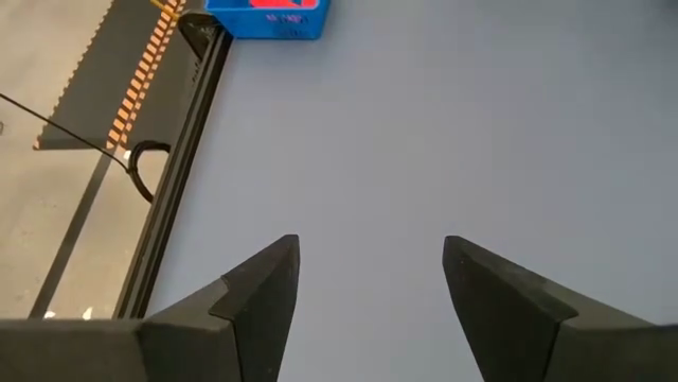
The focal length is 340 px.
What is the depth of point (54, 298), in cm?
132.7
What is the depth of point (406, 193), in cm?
33.7
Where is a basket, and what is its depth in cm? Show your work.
Location: (255, 19)
Endpoints: (218, 19), (324, 19)
Size in the image = 324 - 218 = 106 px
Physical size ≈ 13.7 cm
Distance = focal length * physical size / size in the image = 340 * 13.7 / 106 = 43.9 cm
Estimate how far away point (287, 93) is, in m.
0.420
